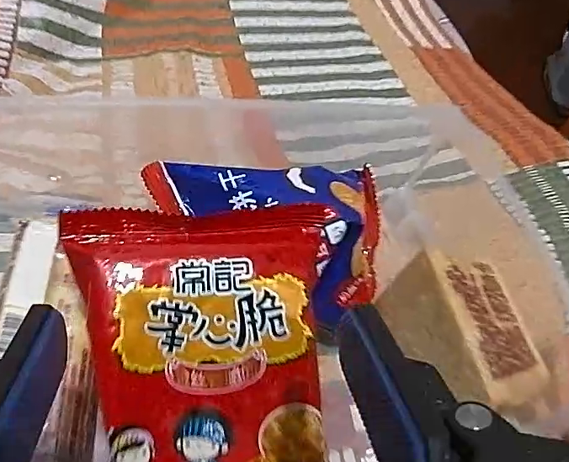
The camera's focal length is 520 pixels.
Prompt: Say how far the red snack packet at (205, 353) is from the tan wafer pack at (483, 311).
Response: Around 10.8 centimetres, point to point.

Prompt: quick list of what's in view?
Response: Snack packets, tan box-shaped item, clear plastic bin, striped cloth, gripper fingers

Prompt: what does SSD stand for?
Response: Solid-state drive

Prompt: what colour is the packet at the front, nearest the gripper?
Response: The front packet is mostly red.

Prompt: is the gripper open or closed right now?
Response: Open

